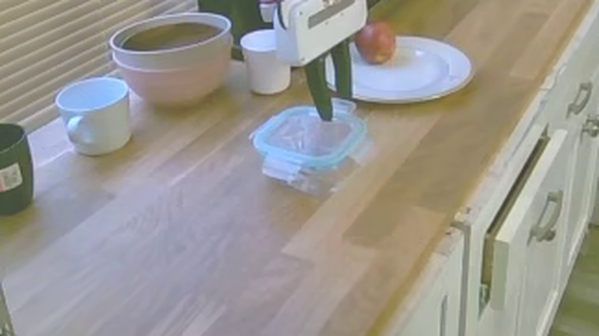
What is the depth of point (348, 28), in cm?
98.8
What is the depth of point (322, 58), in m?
0.947
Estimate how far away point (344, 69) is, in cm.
99.9
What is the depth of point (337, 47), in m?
0.991
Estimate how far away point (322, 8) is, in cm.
93.3
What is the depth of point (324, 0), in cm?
92.6
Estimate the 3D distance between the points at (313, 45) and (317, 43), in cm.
0.9
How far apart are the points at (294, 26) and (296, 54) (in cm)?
3.4
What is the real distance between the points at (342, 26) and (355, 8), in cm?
4.5
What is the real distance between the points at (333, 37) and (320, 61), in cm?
3.8
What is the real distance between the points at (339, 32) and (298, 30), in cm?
10.1
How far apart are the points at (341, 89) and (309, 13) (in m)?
0.151
